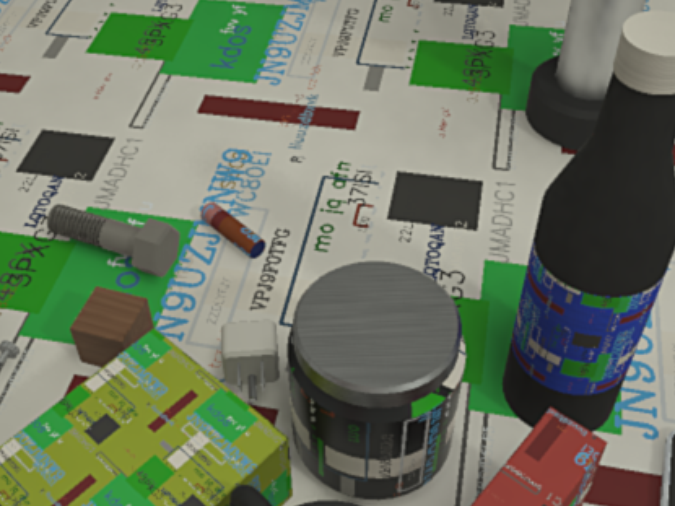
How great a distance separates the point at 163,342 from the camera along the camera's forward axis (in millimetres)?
462

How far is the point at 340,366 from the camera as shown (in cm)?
40.4

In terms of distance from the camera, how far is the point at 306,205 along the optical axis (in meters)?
0.61

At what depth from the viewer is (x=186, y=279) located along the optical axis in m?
0.57

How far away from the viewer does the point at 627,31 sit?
0.34m

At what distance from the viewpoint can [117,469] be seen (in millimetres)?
412

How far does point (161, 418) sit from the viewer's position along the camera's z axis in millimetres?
431

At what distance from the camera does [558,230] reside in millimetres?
400

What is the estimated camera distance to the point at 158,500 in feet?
1.32
